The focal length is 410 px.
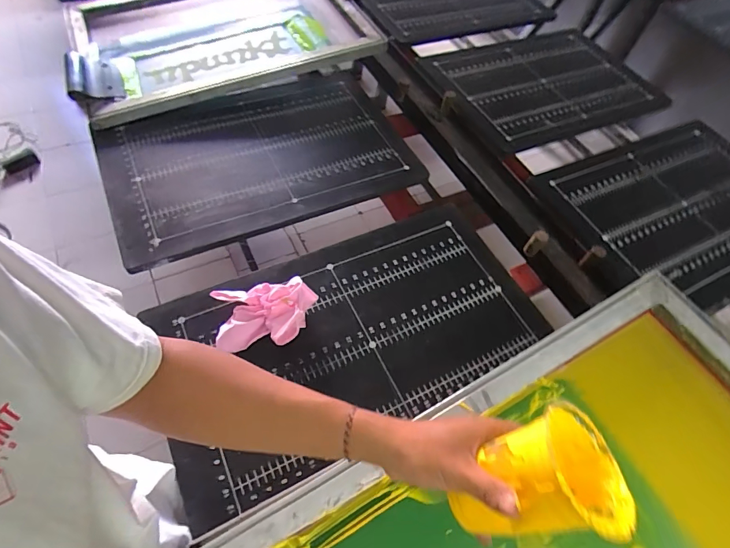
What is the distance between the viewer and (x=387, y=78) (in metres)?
1.068

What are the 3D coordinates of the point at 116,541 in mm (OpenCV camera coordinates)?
(-207, 223, 341)

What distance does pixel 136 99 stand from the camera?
33.93 inches

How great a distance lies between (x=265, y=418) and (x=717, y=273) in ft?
2.758

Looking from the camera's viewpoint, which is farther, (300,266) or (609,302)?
(300,266)

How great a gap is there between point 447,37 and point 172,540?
120.5cm

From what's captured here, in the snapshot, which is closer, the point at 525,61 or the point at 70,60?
the point at 70,60

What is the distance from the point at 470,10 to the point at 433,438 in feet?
3.814

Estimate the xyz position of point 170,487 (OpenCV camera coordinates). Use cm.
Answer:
(-23.8, 26.0, 49.9)

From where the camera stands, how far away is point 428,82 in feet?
3.342

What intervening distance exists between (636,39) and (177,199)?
1873mm

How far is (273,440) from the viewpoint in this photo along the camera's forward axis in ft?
1.200

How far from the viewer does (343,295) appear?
2.221ft

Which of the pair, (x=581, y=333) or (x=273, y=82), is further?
(x=273, y=82)

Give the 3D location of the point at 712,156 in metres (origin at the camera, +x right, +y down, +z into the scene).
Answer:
(0.765, -0.257, 0.899)

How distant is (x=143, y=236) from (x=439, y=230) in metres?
0.523

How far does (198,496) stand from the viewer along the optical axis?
0.504m

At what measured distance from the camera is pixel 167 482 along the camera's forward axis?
1.640 feet

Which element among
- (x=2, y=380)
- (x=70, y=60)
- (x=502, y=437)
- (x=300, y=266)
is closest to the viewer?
(x=2, y=380)

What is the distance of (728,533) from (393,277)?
564mm

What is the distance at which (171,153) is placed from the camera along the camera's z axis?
0.815 metres

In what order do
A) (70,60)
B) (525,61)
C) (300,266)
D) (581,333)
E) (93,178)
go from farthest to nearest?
(93,178), (525,61), (70,60), (300,266), (581,333)

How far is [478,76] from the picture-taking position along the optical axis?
0.987 m
